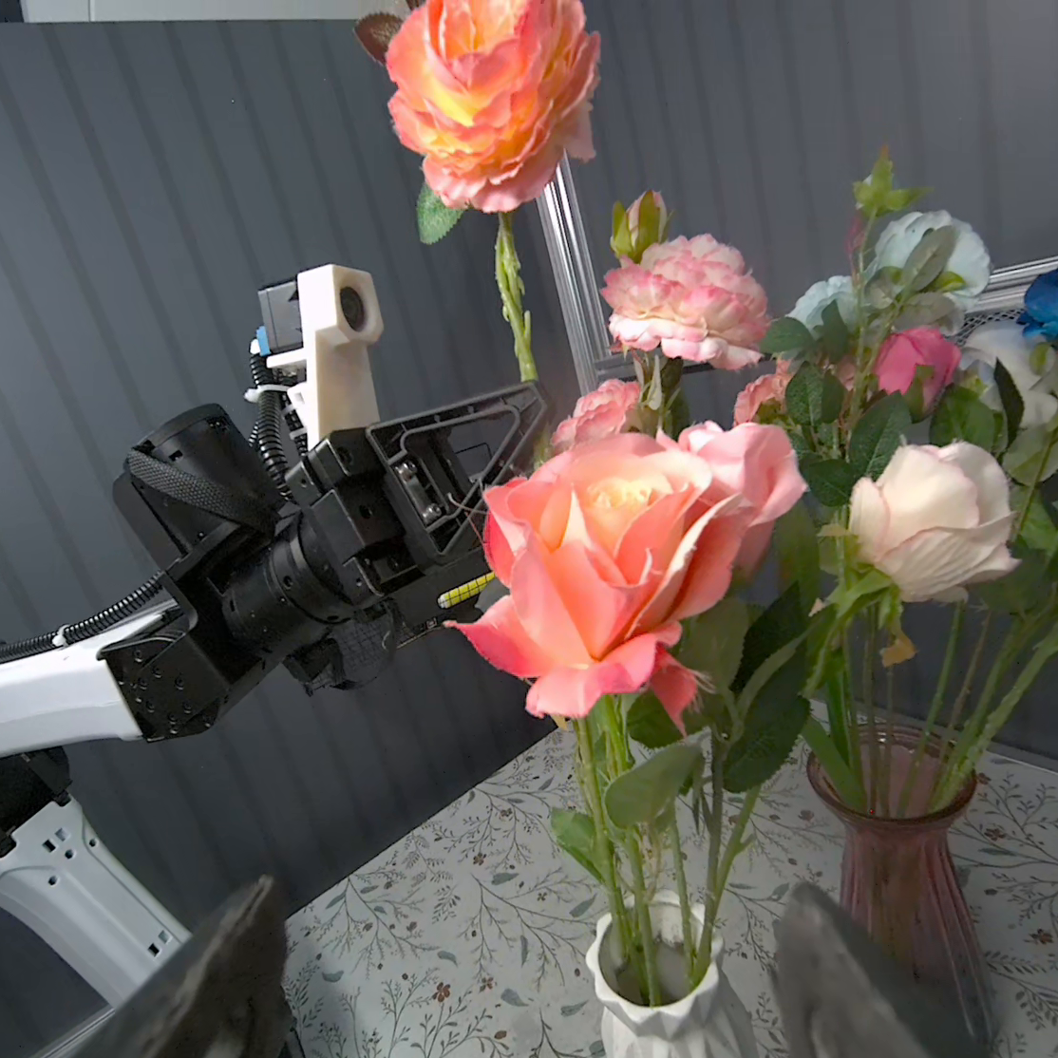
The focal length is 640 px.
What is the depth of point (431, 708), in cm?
93.3
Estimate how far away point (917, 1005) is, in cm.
7.0
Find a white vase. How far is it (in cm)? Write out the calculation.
Location: (680, 1050)
Edges: (604, 1043), (746, 1011)
Apparent size = sqrt((746 - 604)**2 + (1043 - 1011)**2) = 146 px
Physical size ~ 7.3 cm
Distance from the camera = focal length * physical size / apparent size = 640 * 7.3 / 146 = 32.0 cm
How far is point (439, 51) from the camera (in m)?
0.21
